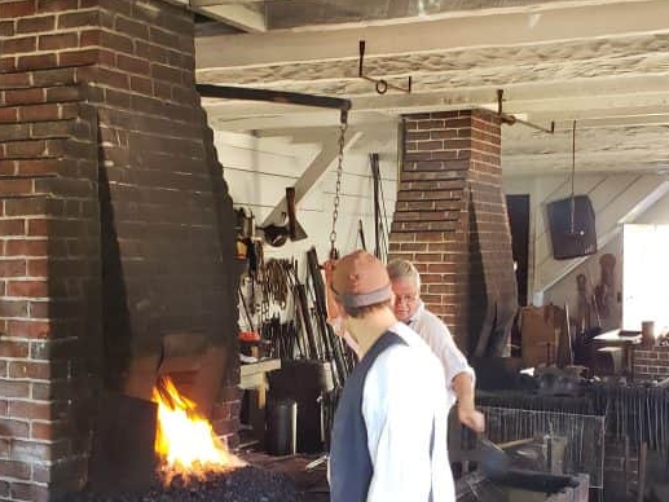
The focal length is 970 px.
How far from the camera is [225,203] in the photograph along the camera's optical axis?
18.0ft

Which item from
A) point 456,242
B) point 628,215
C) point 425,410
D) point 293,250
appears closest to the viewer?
point 425,410

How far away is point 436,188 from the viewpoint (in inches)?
334

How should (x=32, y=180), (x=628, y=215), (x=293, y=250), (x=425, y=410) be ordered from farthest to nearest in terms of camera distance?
(x=628, y=215) > (x=293, y=250) > (x=32, y=180) > (x=425, y=410)

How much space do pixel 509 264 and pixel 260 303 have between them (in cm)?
329

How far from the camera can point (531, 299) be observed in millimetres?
15625

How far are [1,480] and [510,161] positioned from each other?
33.3 feet

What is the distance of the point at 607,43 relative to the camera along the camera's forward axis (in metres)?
5.84

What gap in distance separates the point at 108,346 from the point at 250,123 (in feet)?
19.3

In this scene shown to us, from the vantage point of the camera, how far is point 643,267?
16237 millimetres

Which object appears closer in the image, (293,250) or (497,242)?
(497,242)

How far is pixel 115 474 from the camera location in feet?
15.5

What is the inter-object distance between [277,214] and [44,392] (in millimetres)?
6376

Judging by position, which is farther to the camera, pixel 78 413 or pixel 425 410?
pixel 78 413

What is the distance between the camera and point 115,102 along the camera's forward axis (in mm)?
4749

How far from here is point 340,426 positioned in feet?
10.8

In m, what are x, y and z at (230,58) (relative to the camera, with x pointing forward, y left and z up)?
(6.30, 0.65, 1.21)

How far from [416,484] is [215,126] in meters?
7.56

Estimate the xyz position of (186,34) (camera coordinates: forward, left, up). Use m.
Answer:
(5.20, 0.76, 1.12)

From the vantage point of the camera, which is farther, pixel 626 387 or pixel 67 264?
pixel 626 387

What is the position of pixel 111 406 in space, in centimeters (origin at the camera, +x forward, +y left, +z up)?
(471, 107, -75)

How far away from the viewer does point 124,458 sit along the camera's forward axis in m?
4.74

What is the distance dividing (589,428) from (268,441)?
2.89 metres
